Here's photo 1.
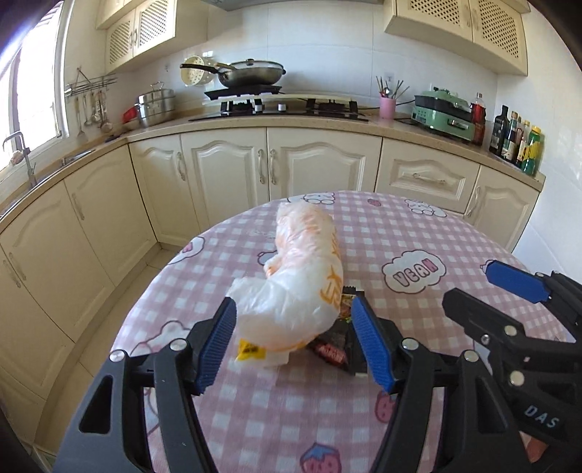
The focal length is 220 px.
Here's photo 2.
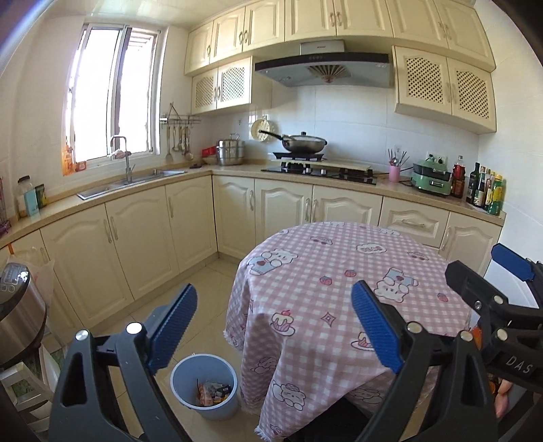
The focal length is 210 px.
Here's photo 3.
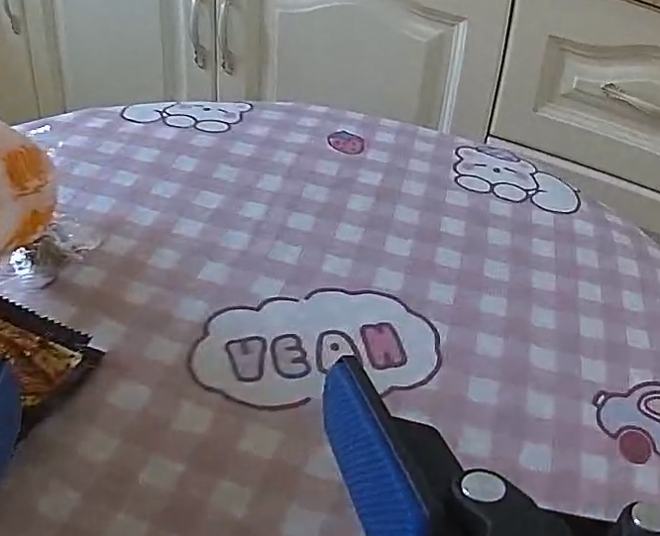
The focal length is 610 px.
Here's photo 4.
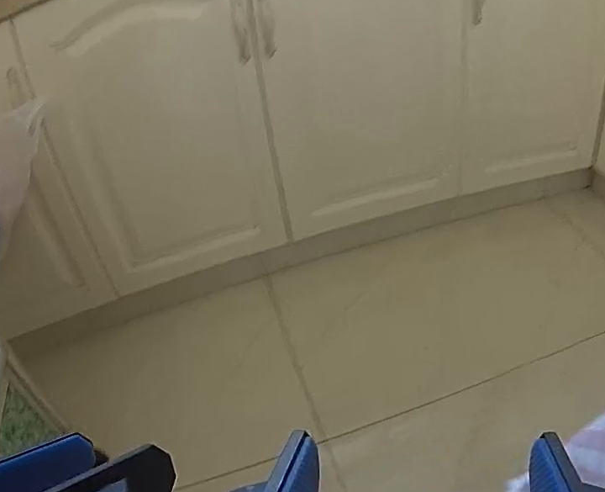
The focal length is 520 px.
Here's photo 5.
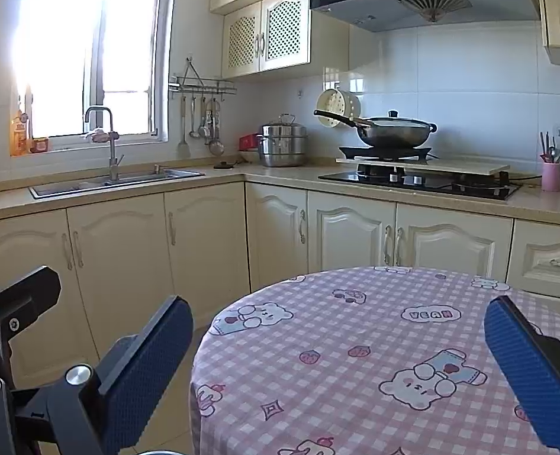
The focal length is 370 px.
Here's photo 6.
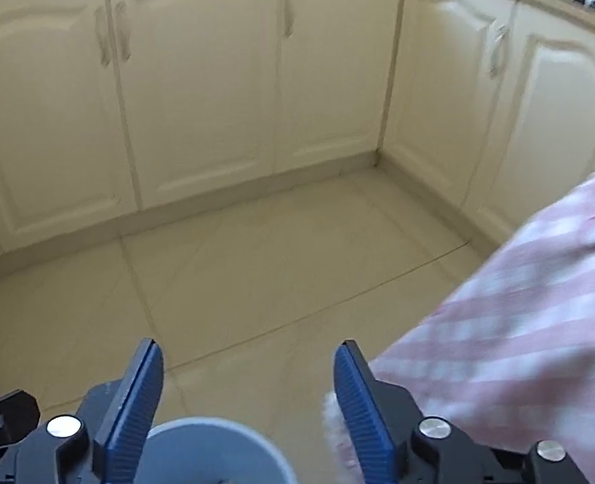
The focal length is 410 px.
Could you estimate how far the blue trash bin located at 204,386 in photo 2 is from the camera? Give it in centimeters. 67.5 centimetres
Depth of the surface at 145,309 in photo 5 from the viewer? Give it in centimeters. 149.3 centimetres
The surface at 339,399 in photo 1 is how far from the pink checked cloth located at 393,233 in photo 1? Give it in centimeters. 22.8 centimetres
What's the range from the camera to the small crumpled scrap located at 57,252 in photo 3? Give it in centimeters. 23.2 centimetres
